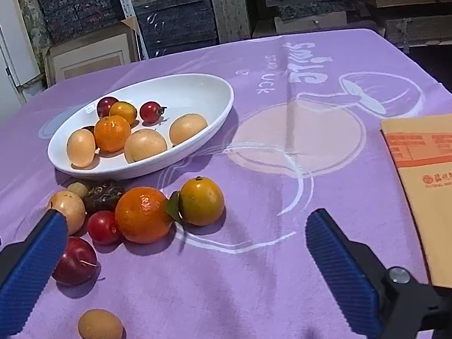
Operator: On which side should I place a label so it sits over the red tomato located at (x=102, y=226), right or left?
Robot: left
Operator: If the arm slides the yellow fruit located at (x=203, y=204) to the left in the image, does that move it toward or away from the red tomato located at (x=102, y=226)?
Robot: toward
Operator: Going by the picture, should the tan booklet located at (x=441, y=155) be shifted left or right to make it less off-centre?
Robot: left
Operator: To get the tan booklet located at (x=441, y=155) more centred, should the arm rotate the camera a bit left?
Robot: no
